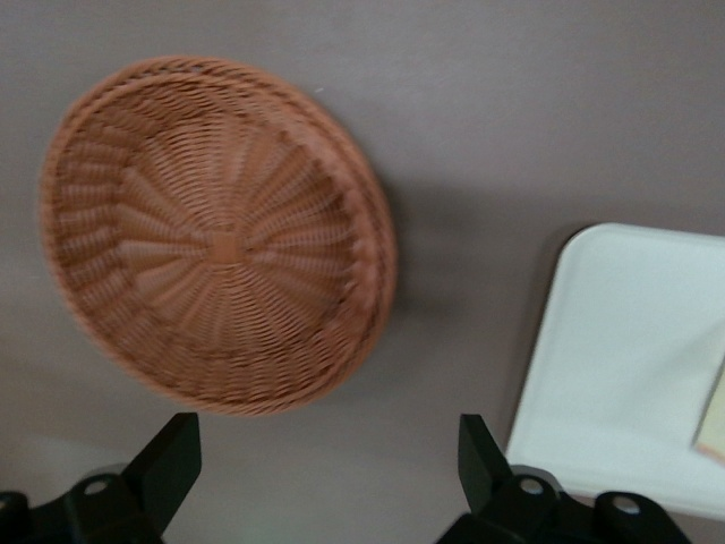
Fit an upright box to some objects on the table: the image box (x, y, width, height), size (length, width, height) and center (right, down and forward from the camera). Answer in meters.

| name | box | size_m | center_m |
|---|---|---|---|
| brown wicker basket | [41, 57, 355, 358] | [0.281, 0.280, 0.060] | [-0.115, -0.019, 0.370] |

